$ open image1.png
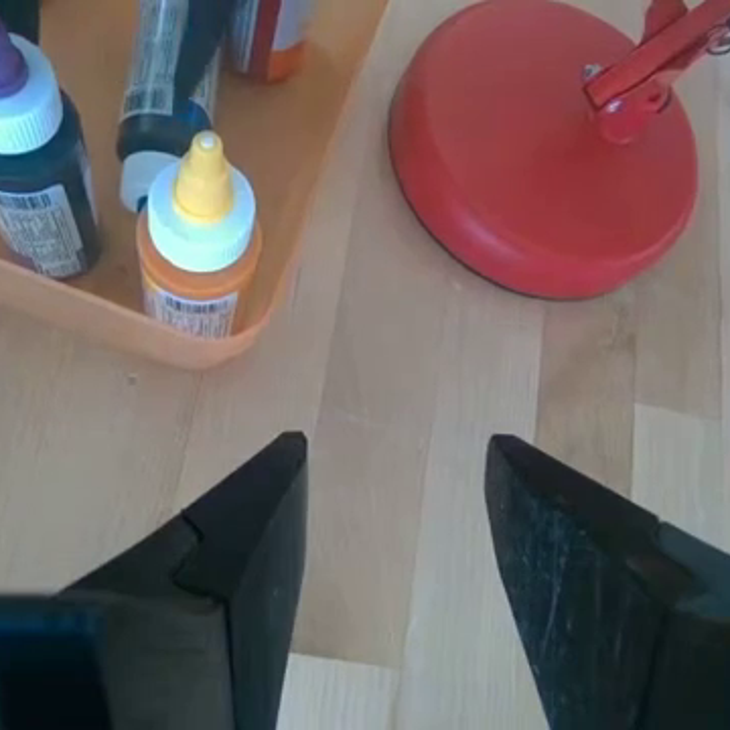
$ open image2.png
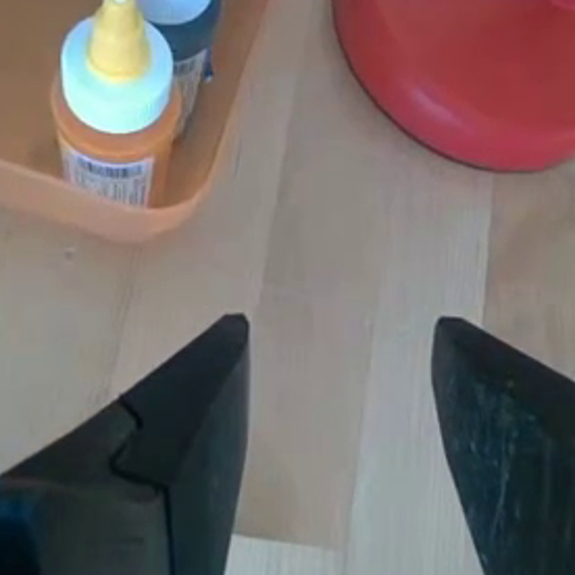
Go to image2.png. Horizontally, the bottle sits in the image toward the left.
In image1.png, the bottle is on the left.
